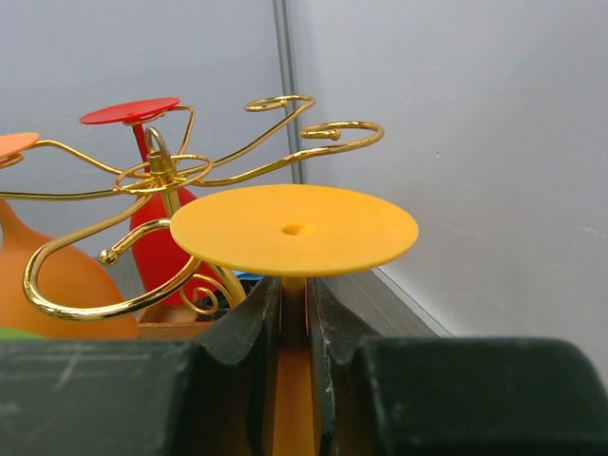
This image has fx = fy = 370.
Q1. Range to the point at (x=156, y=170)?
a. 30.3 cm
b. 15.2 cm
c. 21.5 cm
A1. c

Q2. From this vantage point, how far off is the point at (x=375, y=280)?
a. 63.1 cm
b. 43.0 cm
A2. a

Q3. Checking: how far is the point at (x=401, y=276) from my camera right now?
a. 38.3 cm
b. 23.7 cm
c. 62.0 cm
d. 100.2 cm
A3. c

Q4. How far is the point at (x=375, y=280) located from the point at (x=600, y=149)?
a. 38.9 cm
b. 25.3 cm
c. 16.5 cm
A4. a

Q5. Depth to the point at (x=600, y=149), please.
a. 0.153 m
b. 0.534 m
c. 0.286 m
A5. c

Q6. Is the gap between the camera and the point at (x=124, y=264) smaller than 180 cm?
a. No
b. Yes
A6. b

